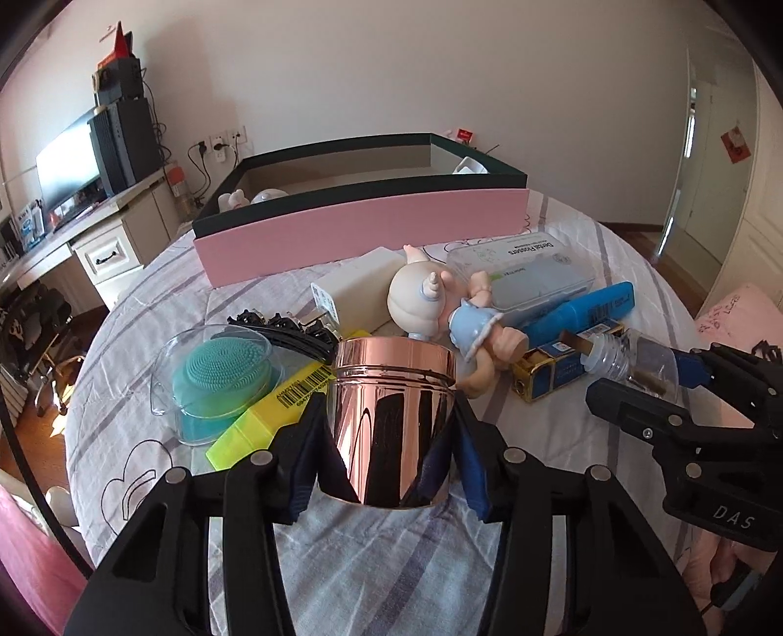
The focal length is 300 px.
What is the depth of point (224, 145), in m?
1.054
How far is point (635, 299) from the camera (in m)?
0.181
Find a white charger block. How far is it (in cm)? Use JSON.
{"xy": [352, 292], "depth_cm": 15.0}
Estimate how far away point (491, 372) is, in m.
0.122
